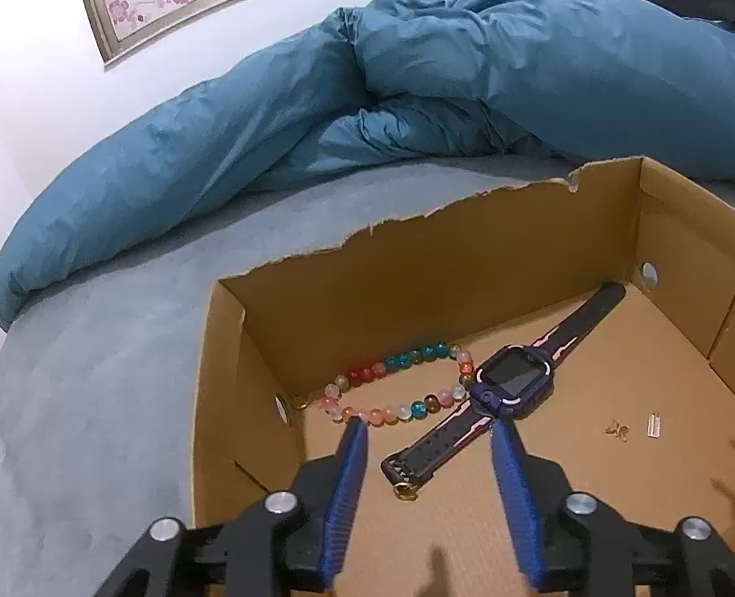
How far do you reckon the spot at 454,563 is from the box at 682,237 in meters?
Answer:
0.236 metres
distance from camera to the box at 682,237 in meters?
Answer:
0.190 metres
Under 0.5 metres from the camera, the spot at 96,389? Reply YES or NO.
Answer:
YES
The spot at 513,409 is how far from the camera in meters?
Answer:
0.202 metres
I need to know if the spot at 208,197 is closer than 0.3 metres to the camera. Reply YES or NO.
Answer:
NO
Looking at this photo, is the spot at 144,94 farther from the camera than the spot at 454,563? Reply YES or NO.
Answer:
YES
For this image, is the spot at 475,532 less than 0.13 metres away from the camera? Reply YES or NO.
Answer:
NO
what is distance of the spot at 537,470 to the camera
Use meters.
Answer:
0.080 metres
